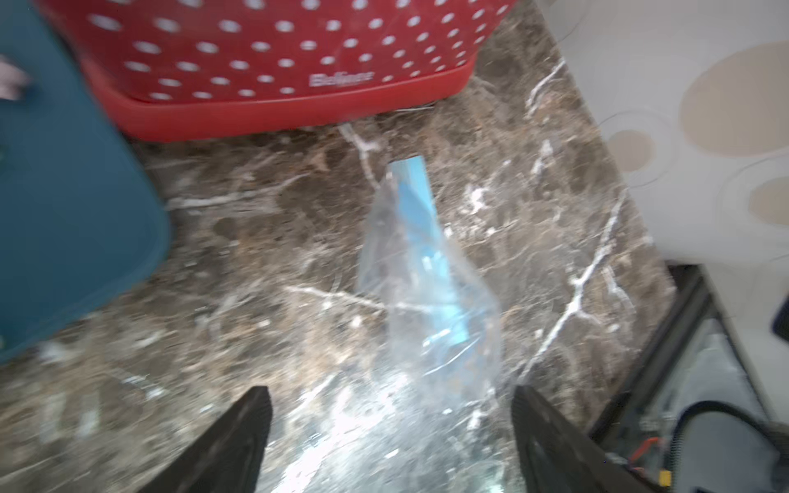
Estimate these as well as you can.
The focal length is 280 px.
Q1. Sideways, where's the ziploc bag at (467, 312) compared to the fingertips?
A1. right: 72 mm

Q2. How far does the TCP still need to travel forward to reach the level of the ziploc bag?
A2. 143 mm

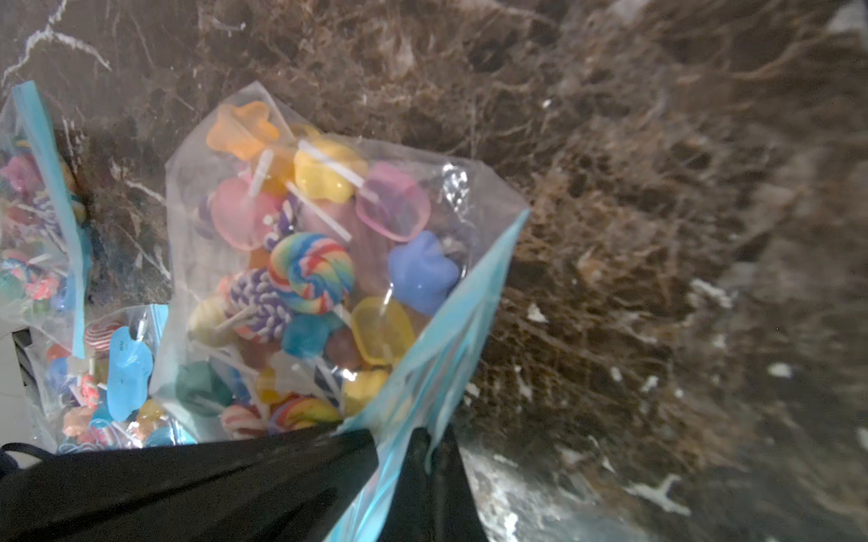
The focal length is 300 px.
Q3. Sideways, where's the ziploc bag at (101, 413) compared to the fingertips?
A3. left: 228 mm

Q4. How far does the TCP still need to travel forward to reach the level of the ziploc bag at (101, 413)?
A4. 80 mm

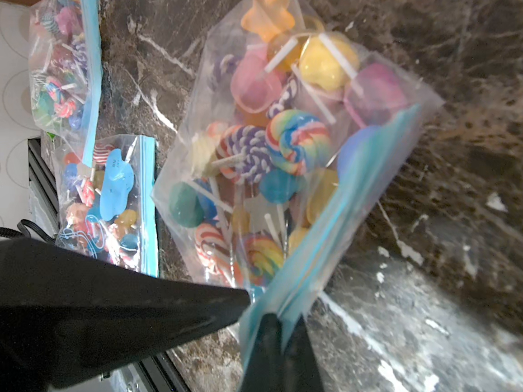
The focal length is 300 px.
Q5. Sideways, where's the ziploc bag at (64, 61) compared to the fingertips?
A5. left: 204 mm

Q6. How far does the TCP still need to travel forward to reach the level of the ziploc bag at (64, 61)?
A6. 224 mm

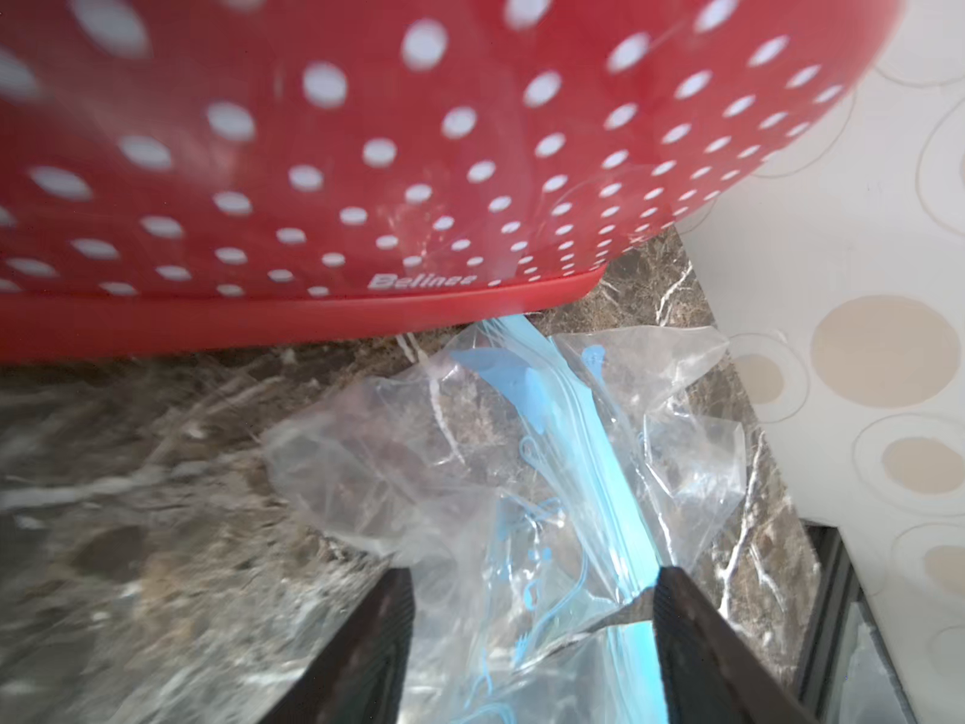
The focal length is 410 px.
Q7. Sideways, where's the ziploc bag at (527, 466) compared to the fingertips?
A7. left: 2 mm

Q8. How far does the TCP still need to travel forward to reach the level of the ziploc bag at (527, 466)?
A8. 115 mm

